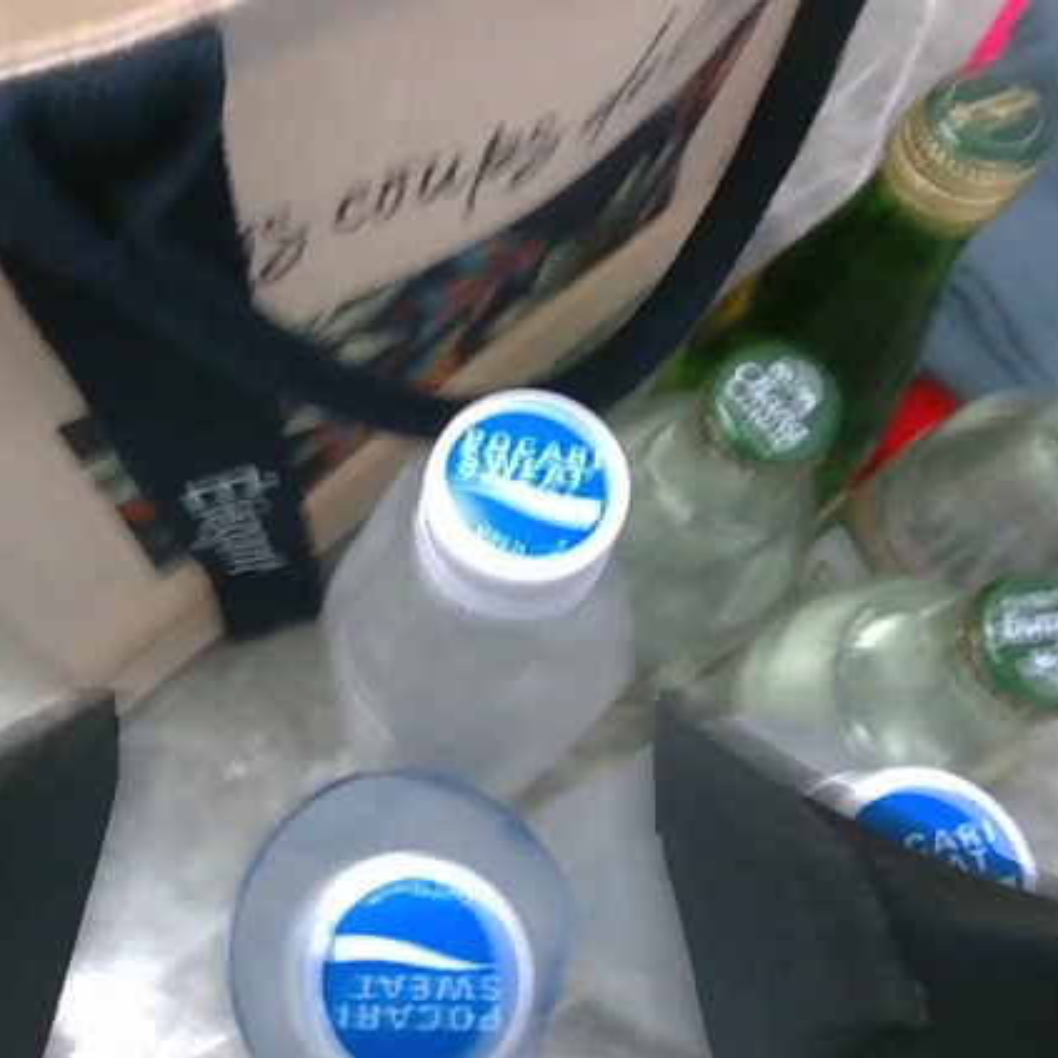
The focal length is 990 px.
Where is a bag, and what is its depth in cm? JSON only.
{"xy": [458, 248], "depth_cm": 21.9}
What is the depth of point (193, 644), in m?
0.34
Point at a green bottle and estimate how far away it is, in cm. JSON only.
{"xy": [854, 293], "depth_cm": 23.2}
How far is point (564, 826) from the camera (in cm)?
33.0
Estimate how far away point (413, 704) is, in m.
0.19
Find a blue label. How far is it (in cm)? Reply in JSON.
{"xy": [526, 476], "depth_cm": 14.2}
